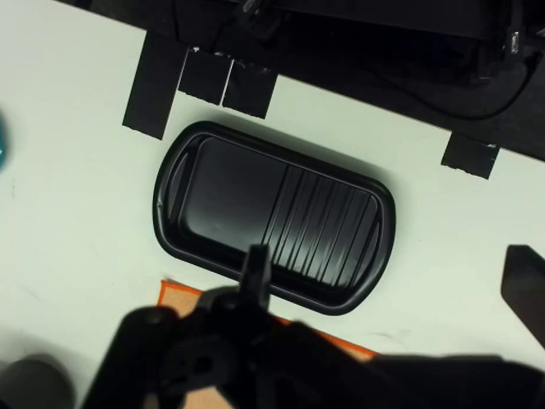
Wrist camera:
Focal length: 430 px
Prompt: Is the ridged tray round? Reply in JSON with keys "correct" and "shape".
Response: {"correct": false, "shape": "rectangular with rounded corners"}

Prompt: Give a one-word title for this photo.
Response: Tray

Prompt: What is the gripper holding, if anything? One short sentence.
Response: The gripper doesn't appear to be holding anything.

Prompt: Distance of the spot at x=180, y=297 from the lens?
Response: Approx. 0.524 m.

Prompt: Need depth of pixel x=69, y=147 from the camera.
Response: Approx. 0.519 m.

Prompt: What's the straight distance from pixel x=101, y=388 over to the spot at x=180, y=297?
Response: Approx. 0.448 m.

